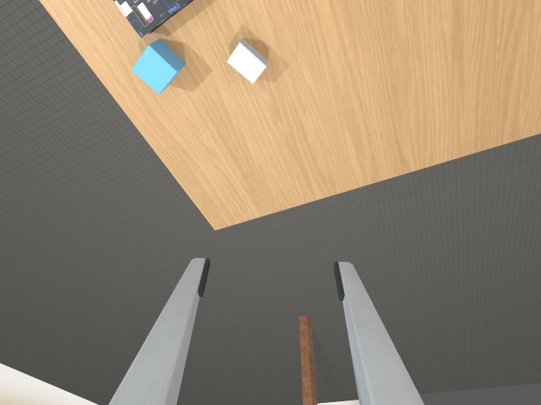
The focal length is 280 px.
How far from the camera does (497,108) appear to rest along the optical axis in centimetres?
41.0

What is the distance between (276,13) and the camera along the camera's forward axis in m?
0.348

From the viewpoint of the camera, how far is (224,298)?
238.4 cm

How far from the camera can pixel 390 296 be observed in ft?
7.455

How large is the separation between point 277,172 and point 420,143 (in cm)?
23.4

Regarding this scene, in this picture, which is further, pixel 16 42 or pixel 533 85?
pixel 16 42

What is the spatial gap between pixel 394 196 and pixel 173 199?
1.304 meters

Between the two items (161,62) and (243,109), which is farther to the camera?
(243,109)

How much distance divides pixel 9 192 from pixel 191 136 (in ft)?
6.380

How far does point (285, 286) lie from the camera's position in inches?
88.27

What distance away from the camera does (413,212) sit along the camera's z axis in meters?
1.710

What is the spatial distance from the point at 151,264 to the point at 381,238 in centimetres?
166.1

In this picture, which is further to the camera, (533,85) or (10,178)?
(10,178)

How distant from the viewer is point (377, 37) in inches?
14.16

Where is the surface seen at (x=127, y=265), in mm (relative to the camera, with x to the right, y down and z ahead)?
(-1087, 482, 2148)

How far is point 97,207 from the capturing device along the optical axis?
178.0 cm

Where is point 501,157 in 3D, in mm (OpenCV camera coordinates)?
(1189, -230, 1456)

